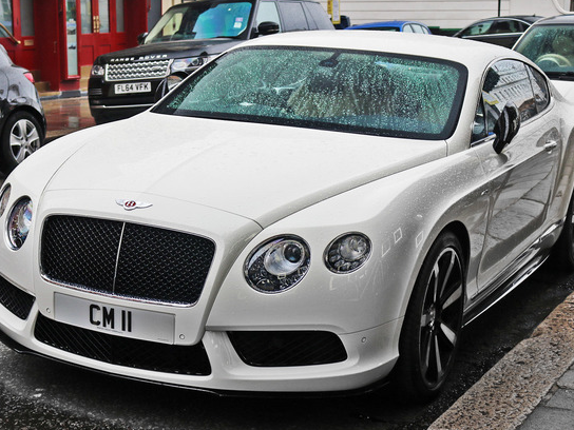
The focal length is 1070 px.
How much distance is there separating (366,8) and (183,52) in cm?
2973

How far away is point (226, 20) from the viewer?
47.8 ft

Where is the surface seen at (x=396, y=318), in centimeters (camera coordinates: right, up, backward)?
(42, -40, -409)

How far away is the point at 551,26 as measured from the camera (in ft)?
34.2

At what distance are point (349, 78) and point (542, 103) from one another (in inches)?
62.3

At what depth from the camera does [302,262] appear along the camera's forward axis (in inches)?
156

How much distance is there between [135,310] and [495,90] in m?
2.50

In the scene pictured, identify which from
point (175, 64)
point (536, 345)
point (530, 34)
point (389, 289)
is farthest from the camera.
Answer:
point (175, 64)

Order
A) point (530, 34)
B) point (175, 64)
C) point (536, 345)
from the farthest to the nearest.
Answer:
point (175, 64) > point (530, 34) > point (536, 345)

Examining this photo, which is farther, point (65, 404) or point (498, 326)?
point (498, 326)

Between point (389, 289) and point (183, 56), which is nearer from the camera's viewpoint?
point (389, 289)

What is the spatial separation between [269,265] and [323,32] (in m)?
2.43

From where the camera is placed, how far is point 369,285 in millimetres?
3962

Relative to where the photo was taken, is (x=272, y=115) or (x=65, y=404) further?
(x=272, y=115)

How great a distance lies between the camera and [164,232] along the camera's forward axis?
4.02m

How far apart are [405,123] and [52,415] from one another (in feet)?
6.86

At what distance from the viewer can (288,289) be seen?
3905 mm

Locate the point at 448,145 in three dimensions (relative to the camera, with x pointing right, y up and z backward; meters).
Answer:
(0.74, 0.31, -4.85)

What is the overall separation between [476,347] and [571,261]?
180 centimetres

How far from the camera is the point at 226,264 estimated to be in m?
3.92

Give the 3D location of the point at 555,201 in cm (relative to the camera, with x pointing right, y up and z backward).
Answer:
(157, 8, -624)

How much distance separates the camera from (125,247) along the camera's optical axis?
160 inches

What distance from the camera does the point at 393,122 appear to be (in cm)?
503
